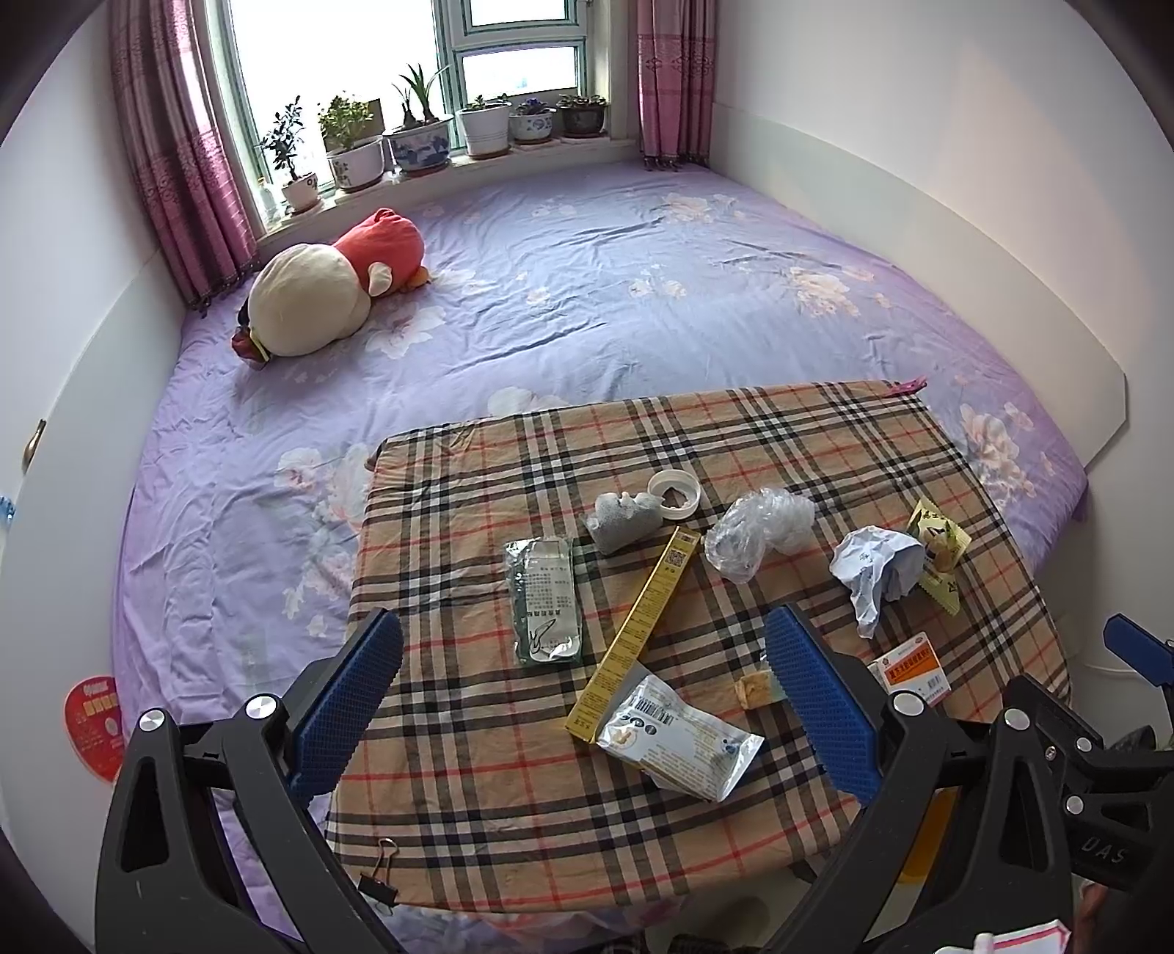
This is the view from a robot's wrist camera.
Which of these two is further from the camera: the long yellow box at pixel x=643, y=624, the purple bedsheet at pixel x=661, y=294?
Answer: the purple bedsheet
Which of the plush toy and the silver pouch is at the greater distance from the camera?
Answer: the plush toy
Not the pixel distance, the real one: how far is the purple bedsheet from the silver pouch at pixel x=679, y=738, in inches?
Answer: 37.2 inches
Depth estimate for the orange-and-white medicine box at pixel x=914, y=668, please. I need it in inches.
Answer: 8.4 inches
Jaw opening for the foil packet, in inches?
Answer: 1.7 inches
Between the foil packet and the plaid cloth, what's closest to the camera?
Answer: the foil packet
